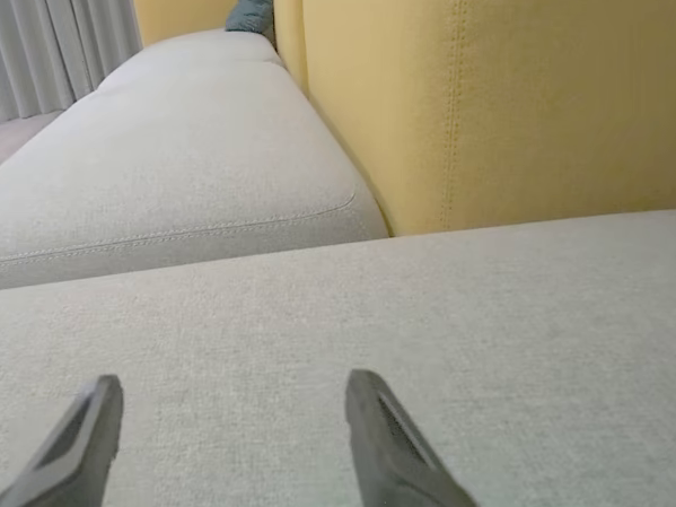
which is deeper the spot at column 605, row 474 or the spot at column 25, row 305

The farther one is the spot at column 25, row 305.

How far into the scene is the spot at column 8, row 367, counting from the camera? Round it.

The depth is 0.27 m.

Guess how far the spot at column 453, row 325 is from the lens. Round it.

0.29 m or so.

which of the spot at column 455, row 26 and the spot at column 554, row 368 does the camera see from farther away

My answer is the spot at column 455, row 26.

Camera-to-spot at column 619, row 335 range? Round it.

Somewhere near 0.28 m.

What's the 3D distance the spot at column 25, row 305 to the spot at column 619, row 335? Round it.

I get 0.34 m.

